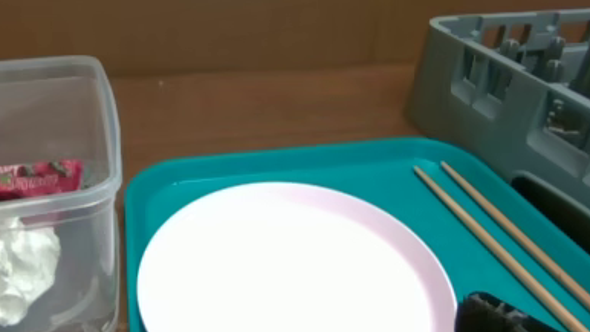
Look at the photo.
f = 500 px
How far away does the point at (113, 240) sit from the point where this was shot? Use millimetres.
252 mm.
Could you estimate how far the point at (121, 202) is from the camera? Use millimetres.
379 mm.
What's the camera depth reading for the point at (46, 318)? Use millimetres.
249 mm.
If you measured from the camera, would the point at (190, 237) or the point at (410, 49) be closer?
The point at (190, 237).
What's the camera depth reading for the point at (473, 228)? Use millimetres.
394 mm.
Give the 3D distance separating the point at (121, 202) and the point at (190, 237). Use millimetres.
84 mm.
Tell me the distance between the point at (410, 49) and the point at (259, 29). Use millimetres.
210 mm.
